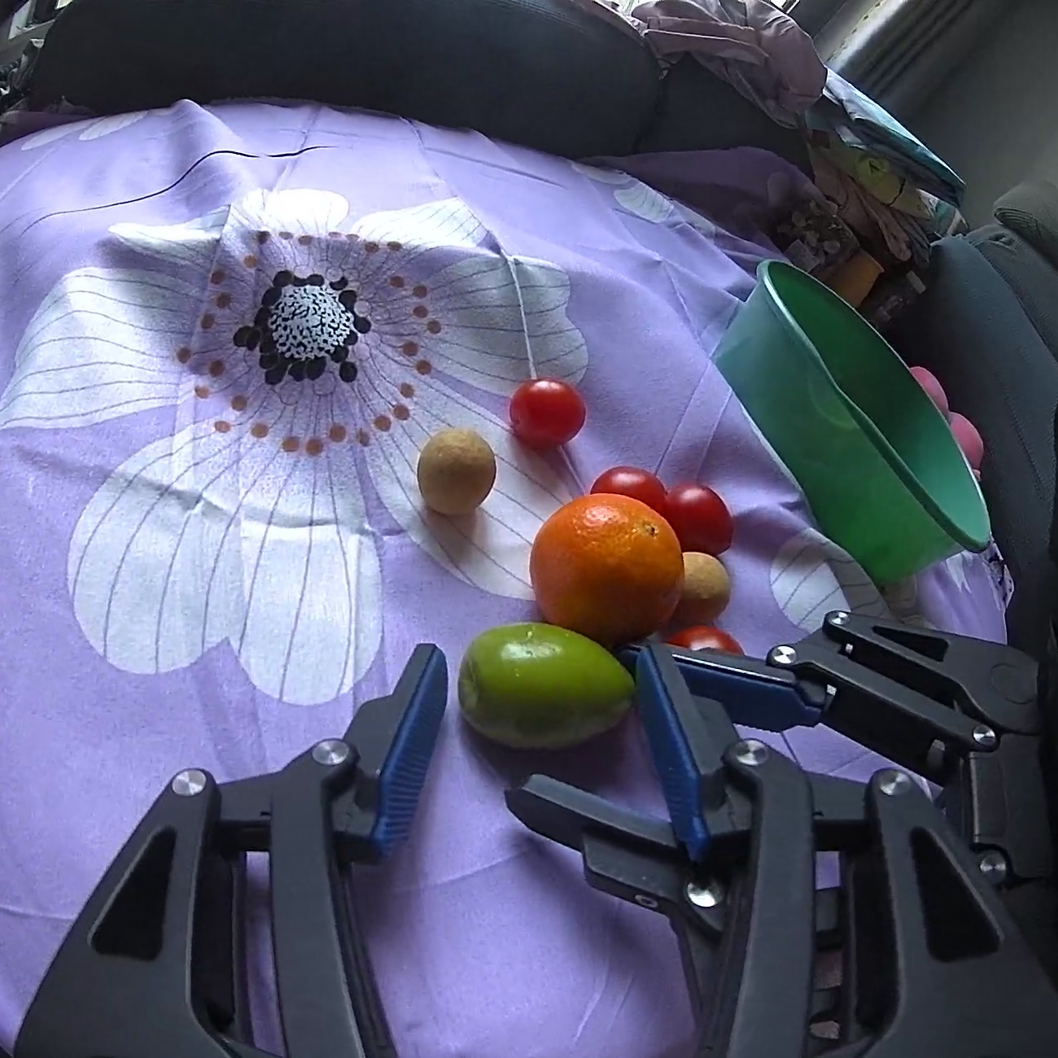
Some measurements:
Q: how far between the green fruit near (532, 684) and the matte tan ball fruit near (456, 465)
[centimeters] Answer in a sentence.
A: The straight-line distance between the green fruit near (532, 684) and the matte tan ball fruit near (456, 465) is 6.8 cm.
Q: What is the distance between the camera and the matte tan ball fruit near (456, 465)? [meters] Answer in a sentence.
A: The estimated depth of the matte tan ball fruit near (456, 465) from the camera is 0.145 m.
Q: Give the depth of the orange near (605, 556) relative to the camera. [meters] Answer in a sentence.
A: In this image, the depth of the orange near (605, 556) is roughly 0.132 m.
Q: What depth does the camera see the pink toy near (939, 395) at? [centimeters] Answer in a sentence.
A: The distance between the lens and the pink toy near (939, 395) is 48.5 cm.
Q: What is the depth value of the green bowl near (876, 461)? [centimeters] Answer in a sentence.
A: Along the camera's viewing axis, the green bowl near (876, 461) is 16.8 cm out.
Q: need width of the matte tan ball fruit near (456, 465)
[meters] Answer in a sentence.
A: To fit around the matte tan ball fruit near (456, 465), the fingers should spread 0.024 m.
